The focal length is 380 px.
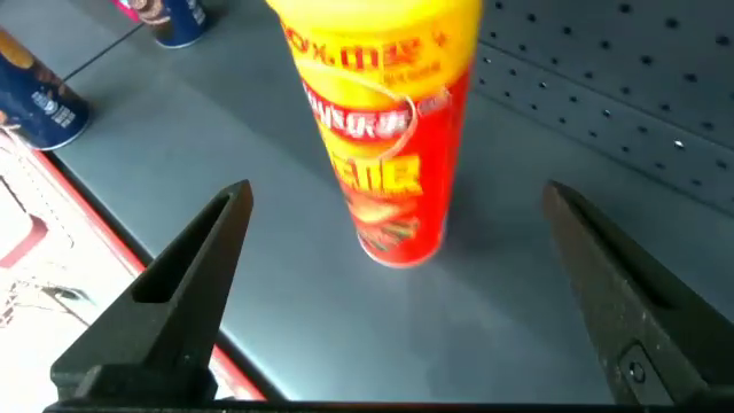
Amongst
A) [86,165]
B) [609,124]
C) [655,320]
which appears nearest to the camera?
[655,320]

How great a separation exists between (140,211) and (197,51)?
0.618ft

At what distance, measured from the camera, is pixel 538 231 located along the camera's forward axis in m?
0.271

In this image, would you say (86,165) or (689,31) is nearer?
(689,31)

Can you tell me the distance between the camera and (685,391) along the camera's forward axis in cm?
6.6

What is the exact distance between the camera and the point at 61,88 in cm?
34.6

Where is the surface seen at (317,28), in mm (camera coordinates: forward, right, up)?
(97, -13, 46)

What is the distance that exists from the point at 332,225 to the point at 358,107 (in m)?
0.178

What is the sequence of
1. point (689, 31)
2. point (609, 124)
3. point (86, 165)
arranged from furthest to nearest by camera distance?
point (86, 165) > point (609, 124) > point (689, 31)

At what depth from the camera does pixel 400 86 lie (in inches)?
4.44

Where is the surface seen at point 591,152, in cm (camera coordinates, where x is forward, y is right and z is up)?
(29.5, 17.4, 4.2)

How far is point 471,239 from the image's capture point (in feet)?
0.899

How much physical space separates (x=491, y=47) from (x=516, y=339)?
21.5 cm

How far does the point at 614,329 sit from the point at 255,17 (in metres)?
0.440

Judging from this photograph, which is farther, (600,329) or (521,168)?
(521,168)

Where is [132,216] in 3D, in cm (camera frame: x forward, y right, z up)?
(31.0, -19.5, -0.9)

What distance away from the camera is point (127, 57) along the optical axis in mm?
403

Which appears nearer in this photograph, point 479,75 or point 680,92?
point 680,92

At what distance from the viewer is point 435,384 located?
9.25 inches

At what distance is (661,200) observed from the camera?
0.892 ft

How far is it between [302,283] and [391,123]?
6.95 inches

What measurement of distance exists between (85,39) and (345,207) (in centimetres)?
38.9

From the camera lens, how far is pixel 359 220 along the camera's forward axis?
21.9 cm
